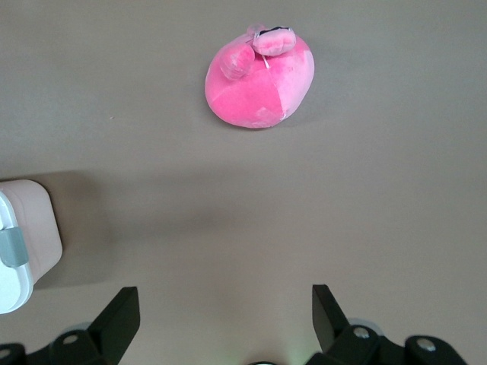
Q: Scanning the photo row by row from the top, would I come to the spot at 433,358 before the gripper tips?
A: no
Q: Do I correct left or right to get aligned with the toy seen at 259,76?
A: right
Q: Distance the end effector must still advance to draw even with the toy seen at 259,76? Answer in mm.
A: 286
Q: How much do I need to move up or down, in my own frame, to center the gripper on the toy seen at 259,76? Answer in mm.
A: up 184
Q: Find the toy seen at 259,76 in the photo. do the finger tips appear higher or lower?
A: lower
